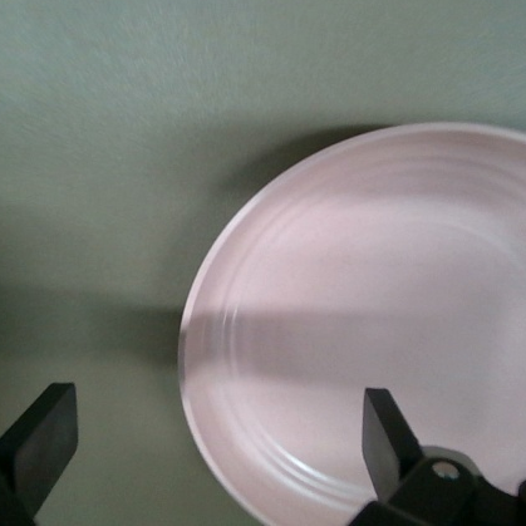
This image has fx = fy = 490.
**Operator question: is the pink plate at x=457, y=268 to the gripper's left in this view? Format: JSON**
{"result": false}

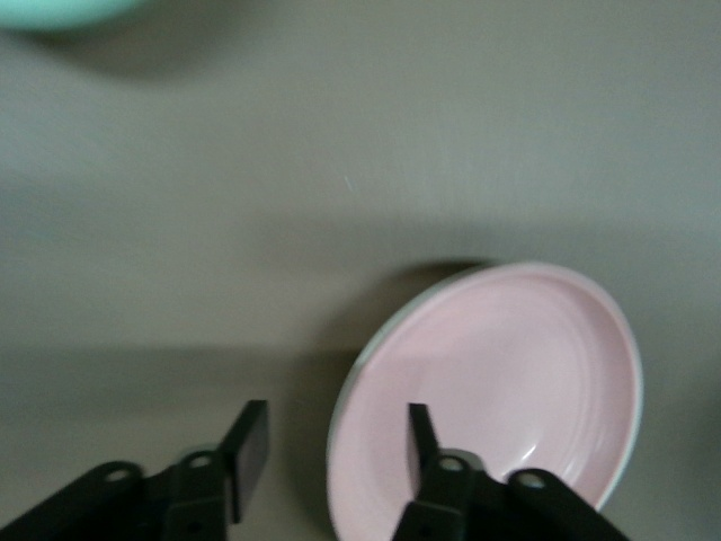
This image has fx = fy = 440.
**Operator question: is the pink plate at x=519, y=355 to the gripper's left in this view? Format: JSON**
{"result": false}

